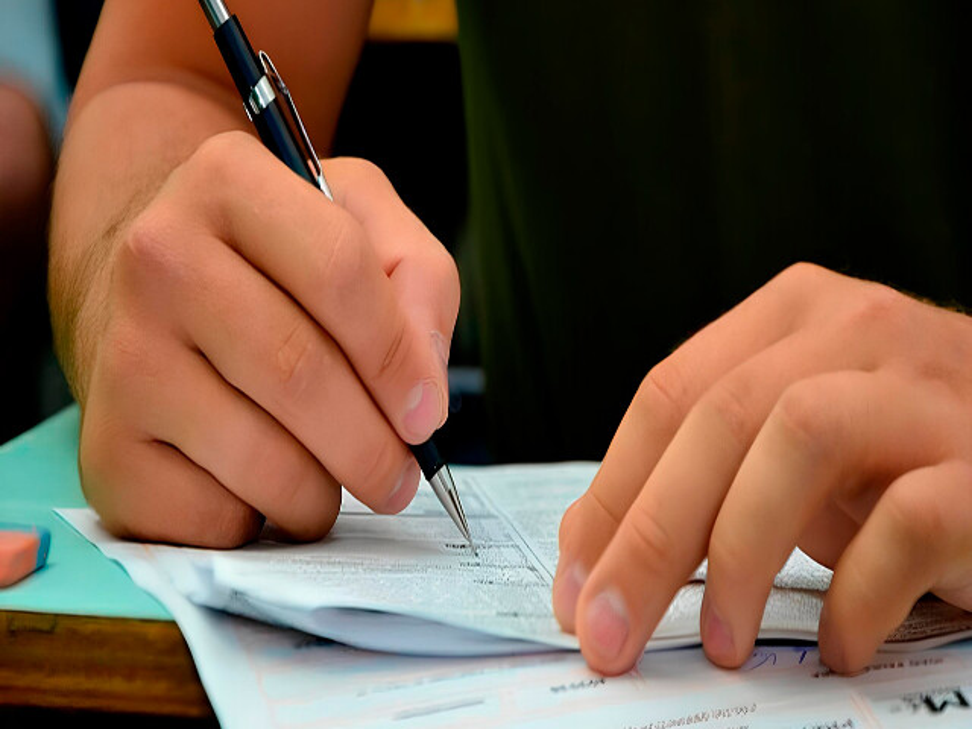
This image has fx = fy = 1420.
Looking at this photo, what's the depth of the pen clip?
=> approximately 11.9in
